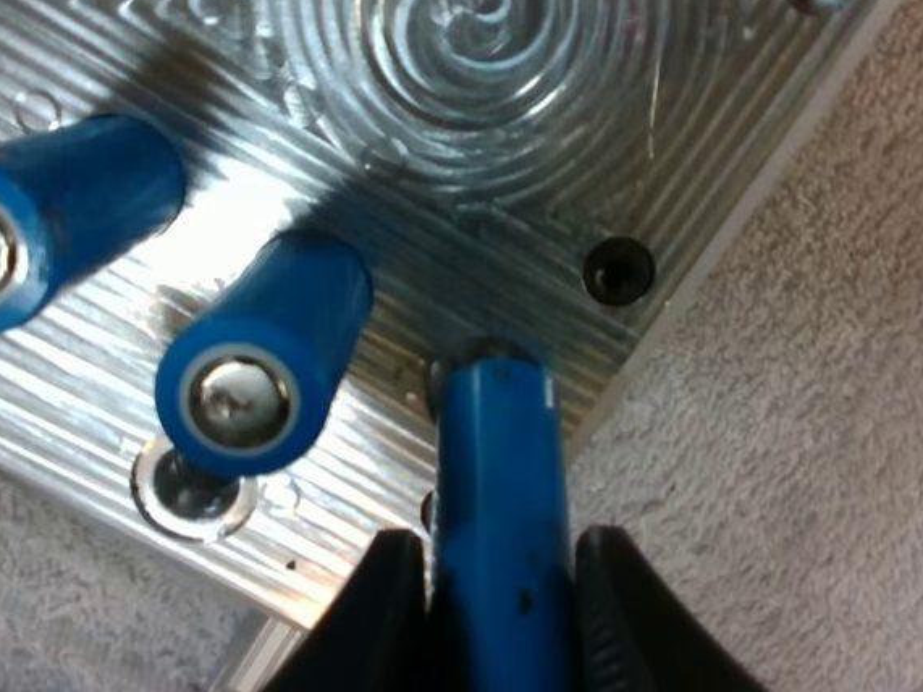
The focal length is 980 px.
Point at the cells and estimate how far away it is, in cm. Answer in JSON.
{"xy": [265, 353], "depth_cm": 10.2}
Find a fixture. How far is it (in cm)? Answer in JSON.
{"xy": [726, 110], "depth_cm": 13.9}
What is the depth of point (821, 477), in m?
0.220
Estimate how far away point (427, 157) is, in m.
0.142
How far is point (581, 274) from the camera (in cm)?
14.6
